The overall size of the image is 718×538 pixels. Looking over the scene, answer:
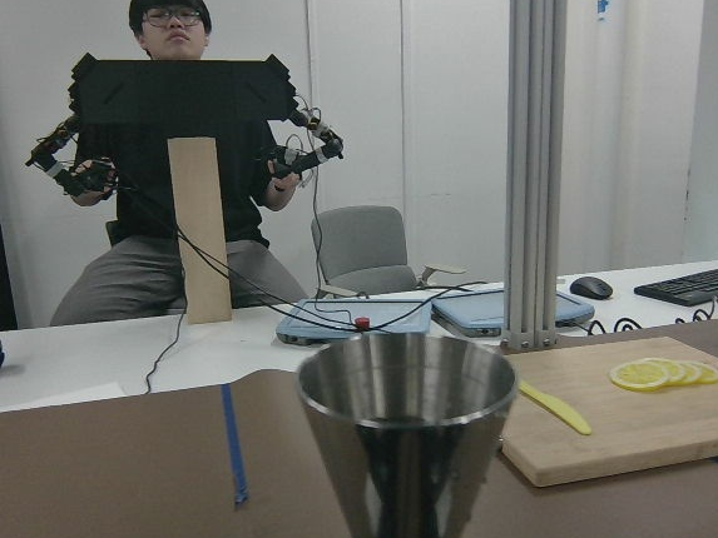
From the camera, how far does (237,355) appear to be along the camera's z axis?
3.512ft

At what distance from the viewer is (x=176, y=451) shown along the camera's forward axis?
0.539m

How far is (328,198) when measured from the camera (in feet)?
8.612

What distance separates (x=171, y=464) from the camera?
51.7 cm

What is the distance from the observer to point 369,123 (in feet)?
8.538

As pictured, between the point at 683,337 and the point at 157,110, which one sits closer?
the point at 683,337

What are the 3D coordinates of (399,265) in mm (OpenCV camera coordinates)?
(161, -13, 2345)

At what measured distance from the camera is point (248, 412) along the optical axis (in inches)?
24.09

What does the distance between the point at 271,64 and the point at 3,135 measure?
1.499 m

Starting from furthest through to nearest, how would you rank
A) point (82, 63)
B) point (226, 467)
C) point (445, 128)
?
point (445, 128)
point (82, 63)
point (226, 467)

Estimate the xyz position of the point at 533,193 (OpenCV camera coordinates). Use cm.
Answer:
(21.2, -9.3, 71.2)

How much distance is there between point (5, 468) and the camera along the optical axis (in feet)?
1.692

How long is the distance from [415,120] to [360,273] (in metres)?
0.841

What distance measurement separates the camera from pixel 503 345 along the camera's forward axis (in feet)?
2.509

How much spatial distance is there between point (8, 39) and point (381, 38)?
4.723 feet

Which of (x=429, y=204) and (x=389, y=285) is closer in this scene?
(x=389, y=285)

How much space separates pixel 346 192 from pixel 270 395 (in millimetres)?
2050

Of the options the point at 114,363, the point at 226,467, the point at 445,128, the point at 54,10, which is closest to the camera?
the point at 226,467

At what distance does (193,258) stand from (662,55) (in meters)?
2.162

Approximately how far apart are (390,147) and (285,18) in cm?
69.7

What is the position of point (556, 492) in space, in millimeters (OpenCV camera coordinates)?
(157, 177, 458)

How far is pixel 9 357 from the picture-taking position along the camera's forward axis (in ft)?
3.597
